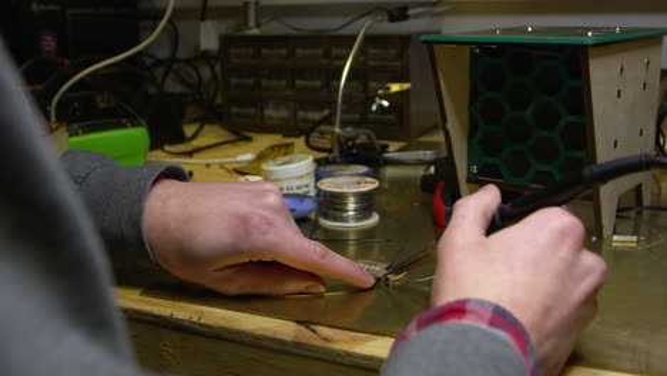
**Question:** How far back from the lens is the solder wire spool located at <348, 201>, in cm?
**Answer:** Maybe 96 centimetres.

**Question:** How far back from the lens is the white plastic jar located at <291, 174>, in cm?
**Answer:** Maybe 101 centimetres.

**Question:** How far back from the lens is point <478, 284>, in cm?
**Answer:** Maybe 66 centimetres.

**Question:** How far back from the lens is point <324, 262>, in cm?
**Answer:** Maybe 80 centimetres.

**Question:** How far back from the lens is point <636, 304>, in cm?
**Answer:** Maybe 78 centimetres.

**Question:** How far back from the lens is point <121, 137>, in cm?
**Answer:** Maybe 112 centimetres.

